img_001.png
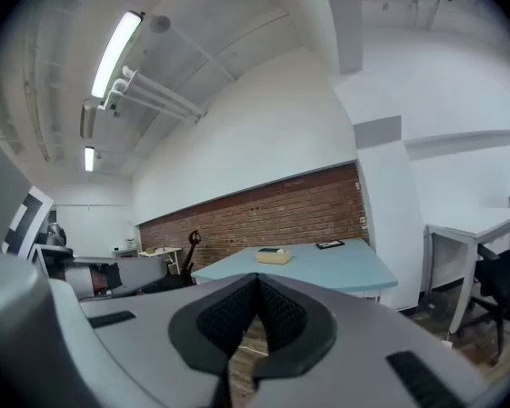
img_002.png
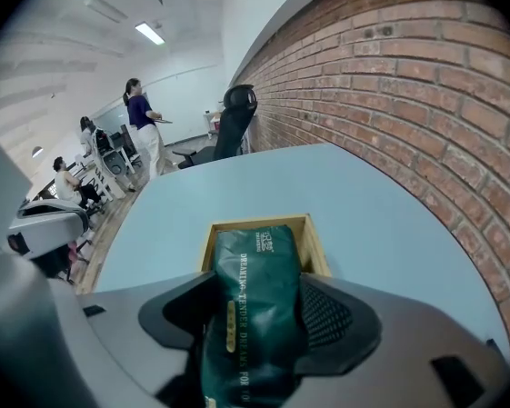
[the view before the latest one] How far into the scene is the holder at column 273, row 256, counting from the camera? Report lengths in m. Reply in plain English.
The image puts the holder at column 273, row 256 at a depth of 0.91 meters.

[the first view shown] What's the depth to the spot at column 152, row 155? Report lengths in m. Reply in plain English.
By my estimate, the spot at column 152, row 155 is 2.88 meters from the camera.

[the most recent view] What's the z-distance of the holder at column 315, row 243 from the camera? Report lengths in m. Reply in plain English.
Looking through the camera, the holder at column 315, row 243 is about 0.13 meters away.

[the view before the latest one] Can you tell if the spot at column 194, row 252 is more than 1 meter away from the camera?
yes

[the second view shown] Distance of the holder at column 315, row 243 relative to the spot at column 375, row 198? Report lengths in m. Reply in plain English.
The distance separating the spot at column 375, row 198 and the holder at column 315, row 243 is roughly 0.28 meters.

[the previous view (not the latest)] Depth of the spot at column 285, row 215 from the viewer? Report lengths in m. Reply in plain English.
Looking through the camera, the spot at column 285, row 215 is about 1.42 meters away.

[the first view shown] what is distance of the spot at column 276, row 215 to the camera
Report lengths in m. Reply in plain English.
The spot at column 276, row 215 appears at a camera distance of 1.47 meters.

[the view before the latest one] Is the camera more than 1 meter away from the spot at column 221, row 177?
yes

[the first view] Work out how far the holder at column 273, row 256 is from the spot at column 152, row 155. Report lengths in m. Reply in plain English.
A straight line from the holder at column 273, row 256 to the spot at column 152, row 155 would be 3.66 meters long.

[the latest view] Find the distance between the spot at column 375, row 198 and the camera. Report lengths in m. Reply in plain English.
Seen from the camera, the spot at column 375, row 198 lies at a depth of 0.27 meters.

